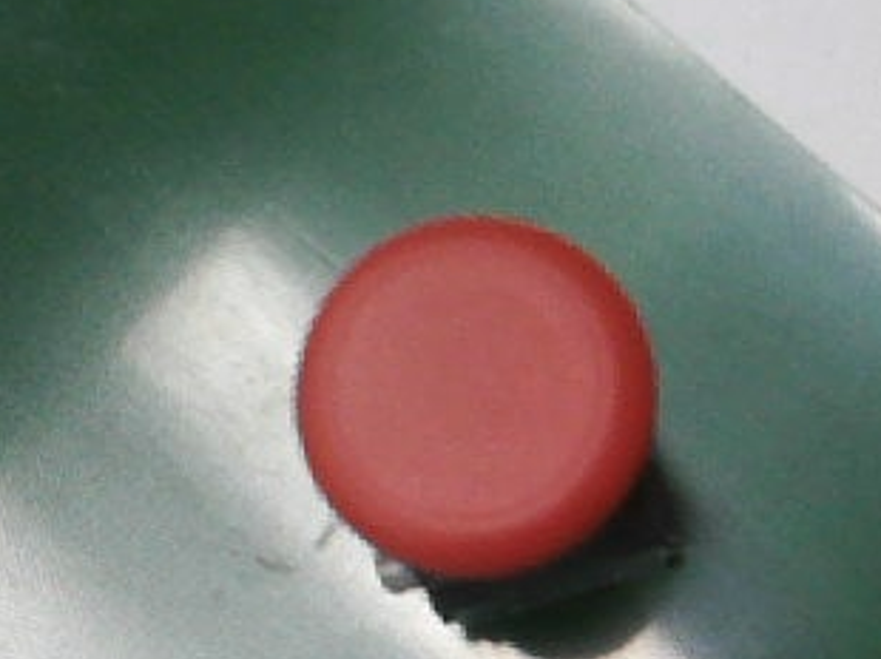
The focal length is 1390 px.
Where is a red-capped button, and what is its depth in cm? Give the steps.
Location: (476, 382)
Edges: (477, 220), (477, 578)
Apparent span = 578 - 220 = 358 px
Physical span ≈ 3.6 cm
Depth = focal length × physical span / apparent span = 1390 × 3.6 / 358 = 14.0 cm
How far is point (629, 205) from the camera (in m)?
0.215
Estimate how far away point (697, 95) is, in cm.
21.6
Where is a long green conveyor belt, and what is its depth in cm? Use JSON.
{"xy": [15, 154], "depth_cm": 22.6}
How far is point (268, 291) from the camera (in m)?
0.219
